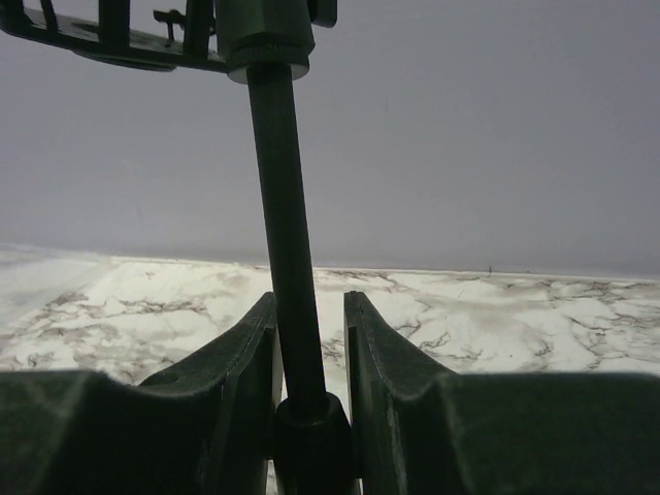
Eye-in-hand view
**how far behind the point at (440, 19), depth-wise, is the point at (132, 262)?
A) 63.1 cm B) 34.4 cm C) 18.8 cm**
C

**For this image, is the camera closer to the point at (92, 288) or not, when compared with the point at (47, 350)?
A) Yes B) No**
B

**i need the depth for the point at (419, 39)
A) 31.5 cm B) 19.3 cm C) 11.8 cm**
A

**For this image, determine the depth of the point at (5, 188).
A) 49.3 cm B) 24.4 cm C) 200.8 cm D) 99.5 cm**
A

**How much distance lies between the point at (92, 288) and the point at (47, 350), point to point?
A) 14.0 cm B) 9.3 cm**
B

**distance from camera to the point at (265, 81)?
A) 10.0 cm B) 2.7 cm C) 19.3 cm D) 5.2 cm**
A

